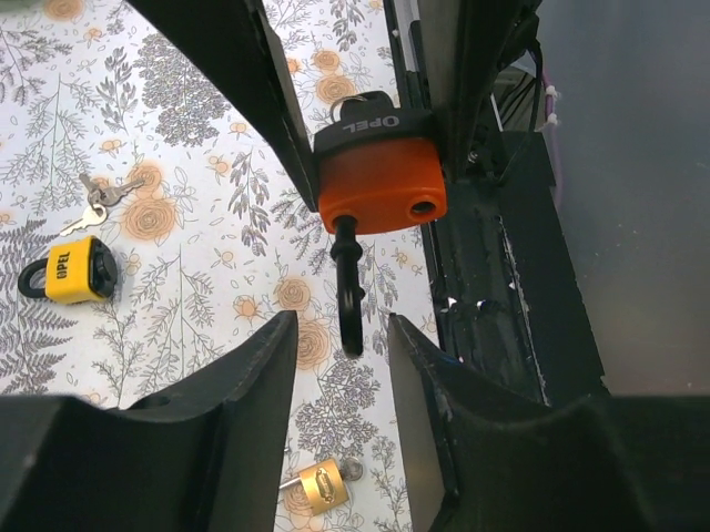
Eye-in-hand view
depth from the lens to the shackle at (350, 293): 0.134 meters.
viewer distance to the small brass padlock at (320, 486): 0.295 meters.
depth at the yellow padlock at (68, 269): 0.319 meters.
